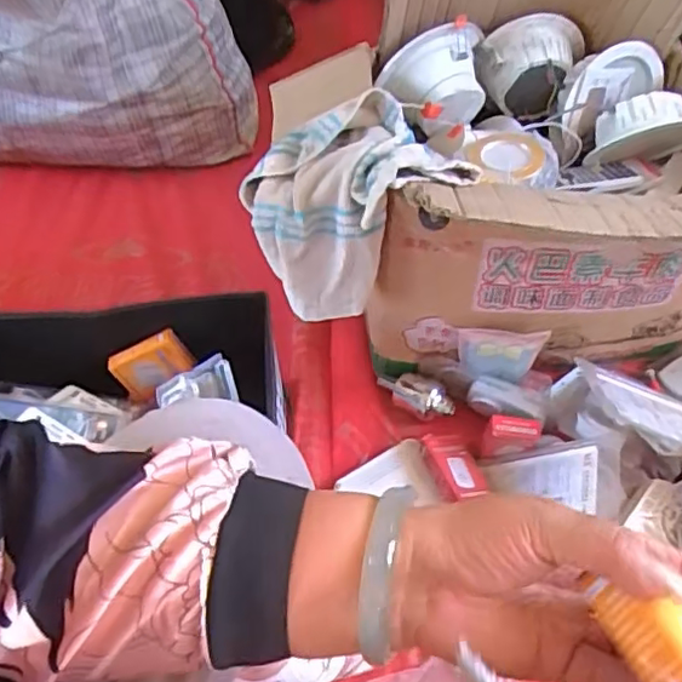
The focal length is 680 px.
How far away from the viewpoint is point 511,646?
0.306 m

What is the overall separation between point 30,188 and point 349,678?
3.177ft

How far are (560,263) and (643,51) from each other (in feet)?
1.101

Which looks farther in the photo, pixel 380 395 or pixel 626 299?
pixel 380 395

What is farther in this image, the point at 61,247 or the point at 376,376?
the point at 61,247

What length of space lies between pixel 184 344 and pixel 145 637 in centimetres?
59.0

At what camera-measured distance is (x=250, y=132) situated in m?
1.347

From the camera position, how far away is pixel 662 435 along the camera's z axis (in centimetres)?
76.8

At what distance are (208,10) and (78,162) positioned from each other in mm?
369

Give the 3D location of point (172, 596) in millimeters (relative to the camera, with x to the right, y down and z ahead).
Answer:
(-69, 105, 299)

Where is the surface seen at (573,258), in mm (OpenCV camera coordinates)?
(270, -96, 768)

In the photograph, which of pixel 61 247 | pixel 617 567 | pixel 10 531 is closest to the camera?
pixel 617 567

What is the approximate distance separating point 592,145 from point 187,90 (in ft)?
2.249

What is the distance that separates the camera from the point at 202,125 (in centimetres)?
124.4

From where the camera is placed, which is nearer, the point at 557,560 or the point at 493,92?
the point at 557,560

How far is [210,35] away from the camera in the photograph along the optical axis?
1.174 metres

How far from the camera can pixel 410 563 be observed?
307 millimetres

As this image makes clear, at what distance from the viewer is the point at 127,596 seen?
30.3cm

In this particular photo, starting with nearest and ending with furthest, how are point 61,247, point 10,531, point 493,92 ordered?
point 10,531 < point 493,92 < point 61,247

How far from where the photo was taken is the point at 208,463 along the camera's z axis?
0.338 metres

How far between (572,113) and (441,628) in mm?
742

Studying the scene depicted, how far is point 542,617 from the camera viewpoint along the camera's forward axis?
321mm

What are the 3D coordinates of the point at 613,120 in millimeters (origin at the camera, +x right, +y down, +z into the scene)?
(358, -290, 853)
